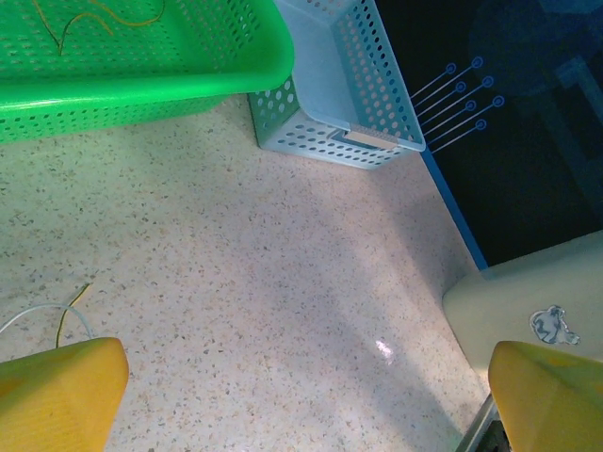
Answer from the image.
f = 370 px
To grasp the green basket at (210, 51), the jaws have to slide left.
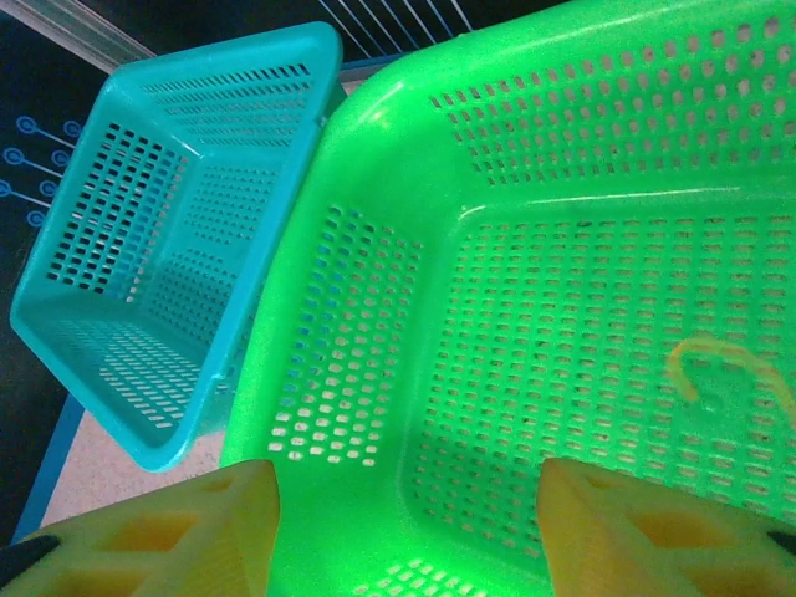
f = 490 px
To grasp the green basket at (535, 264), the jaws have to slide right.
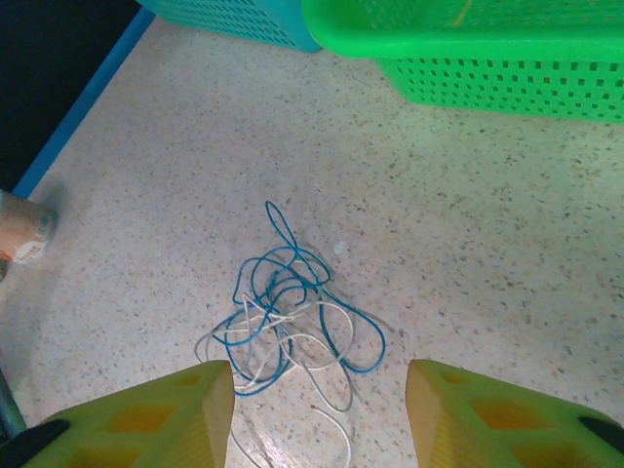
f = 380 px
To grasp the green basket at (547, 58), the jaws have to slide right.
